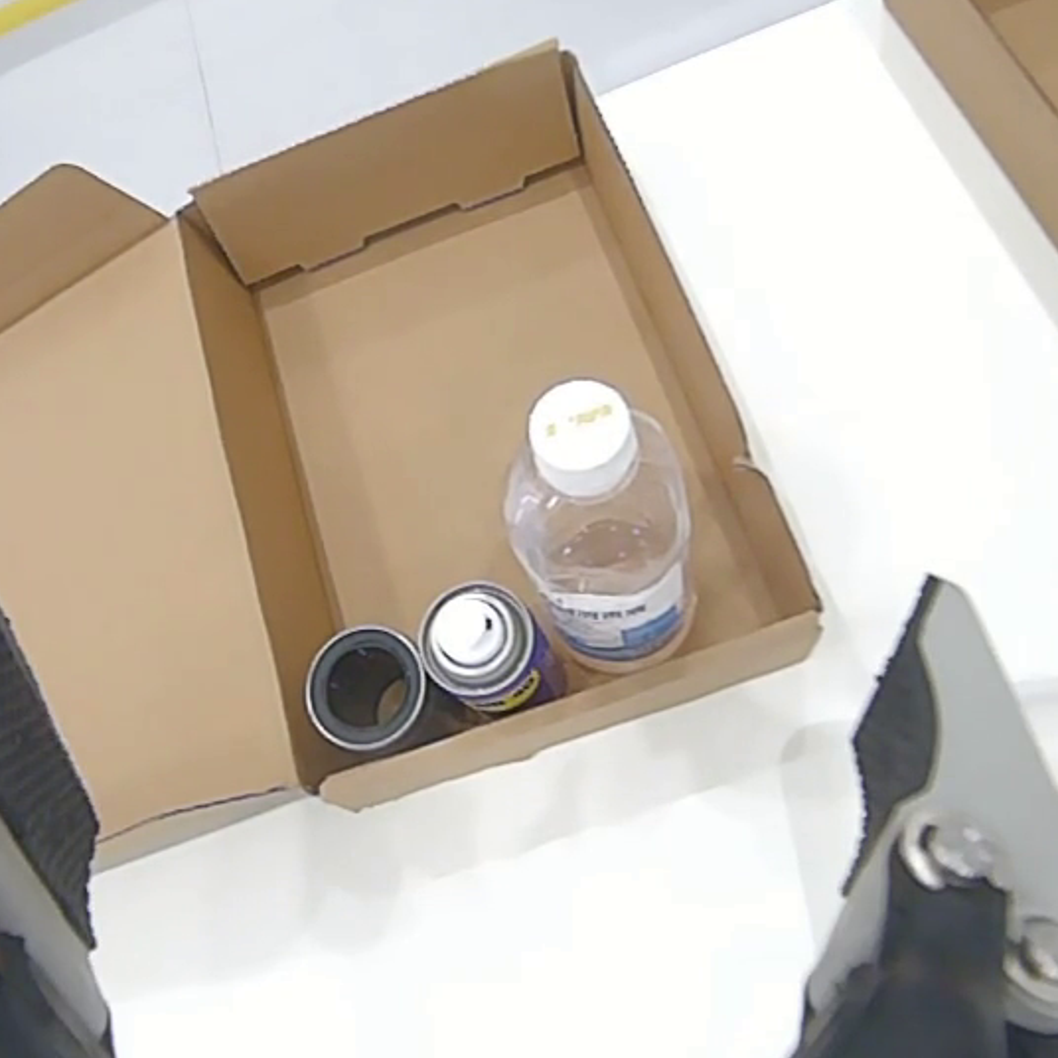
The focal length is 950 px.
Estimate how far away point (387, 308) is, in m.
0.518
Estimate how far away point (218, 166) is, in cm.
170.9
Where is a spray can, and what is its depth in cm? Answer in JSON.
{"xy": [488, 652], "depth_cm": 34.0}
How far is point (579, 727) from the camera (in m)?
0.390
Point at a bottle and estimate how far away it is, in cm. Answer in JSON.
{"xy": [593, 508], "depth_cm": 28.8}
